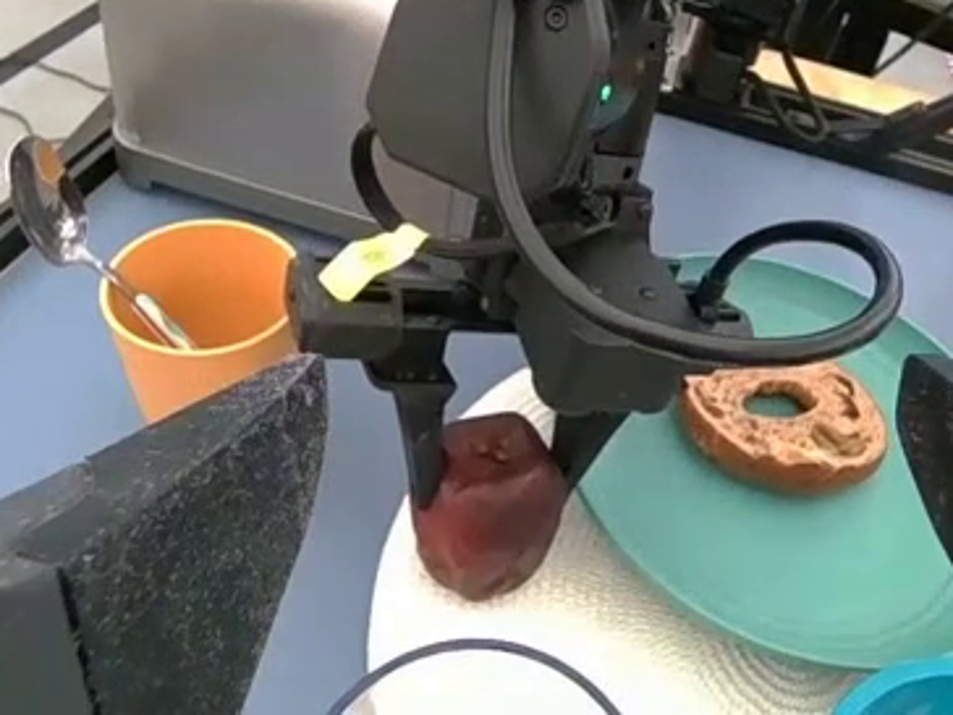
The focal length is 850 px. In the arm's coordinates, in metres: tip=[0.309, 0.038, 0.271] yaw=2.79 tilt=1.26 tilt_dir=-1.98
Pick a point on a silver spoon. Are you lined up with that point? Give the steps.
Silver spoon: at (74, 242)
Going straight down, the gripper lands: below the image
Error right in the image ≈ -0.173 m
Error up in the image ≈ 0.186 m
Image right, in the arm's axes = (cos(yaw), sin(yaw)) = (cos(2.79), sin(2.79)) = (-0.939, 0.344)
Image up, in the arm's axes = (-sin(yaw), cos(yaw)) = (-0.344, -0.939)
Move = error right × image right + error up × image up = -0.173 × (-0.939, 0.344) + 0.186 × (-0.344, -0.939) = (0.098, -0.234) m
Target = tip + move = (0.309, 0.038) + (0.098, -0.234) = (0.407, -0.196) m
Length of the move = √(0.098² + (-0.234)²) = 0.254 m
Lined up (within 0.02 m)? 0.254 ≥ 0.02, so no
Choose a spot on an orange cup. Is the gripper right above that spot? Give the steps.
Orange cup: at (200, 307)
Going straight down, the gripper lands: below the image
Error right in the image ≈ -0.138 m
Error up in the image ≈ 0.214 m
Image right, in the arm's axes = (cos(yaw), sin(yaw)) = (cos(2.79), sin(2.79)) = (-0.939, 0.344)
Image up, in the arm's axes = (-sin(yaw), cos(yaw)) = (-0.344, -0.939)
Move = error right × image right + error up × image up = -0.138 × (-0.939, 0.344) + 0.214 × (-0.344, -0.939) = (0.056, -0.248) m
Target = tip + move = (0.309, 0.038) + (0.056, -0.248) = (0.365, -0.210) m
Length of the move = √(0.056² + (-0.248)²) = 0.254 m
Lined up (within 0.02 m)? 0.254 ≥ 0.02, so no
